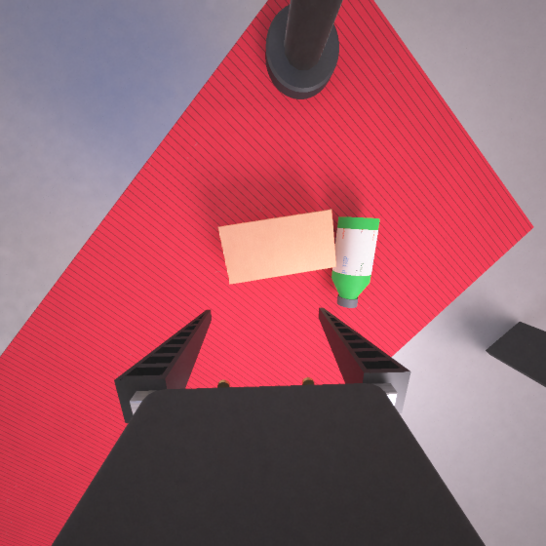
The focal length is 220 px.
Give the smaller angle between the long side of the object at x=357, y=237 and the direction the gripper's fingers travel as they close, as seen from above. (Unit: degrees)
87
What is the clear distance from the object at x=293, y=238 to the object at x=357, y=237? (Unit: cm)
0.7
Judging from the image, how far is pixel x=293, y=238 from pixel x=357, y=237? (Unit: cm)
8.5
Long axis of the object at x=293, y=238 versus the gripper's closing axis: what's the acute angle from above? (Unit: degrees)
8
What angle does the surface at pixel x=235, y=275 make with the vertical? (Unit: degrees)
90
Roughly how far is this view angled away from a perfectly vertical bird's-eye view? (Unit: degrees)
14
